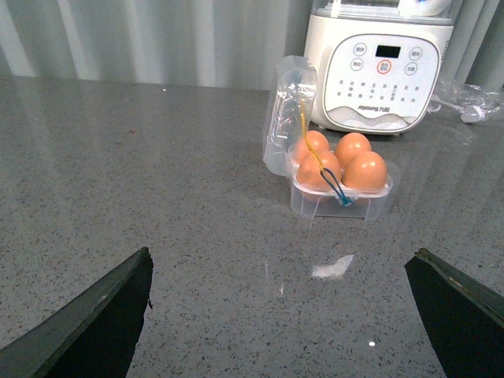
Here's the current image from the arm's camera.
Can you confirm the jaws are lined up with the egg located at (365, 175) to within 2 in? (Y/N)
N.
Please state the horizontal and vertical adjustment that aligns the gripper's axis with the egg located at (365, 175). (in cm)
Right by 10.0 cm and down by 6.6 cm.
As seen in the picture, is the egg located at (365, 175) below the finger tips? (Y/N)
N.
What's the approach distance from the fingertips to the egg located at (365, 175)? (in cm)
Around 19.2 cm.
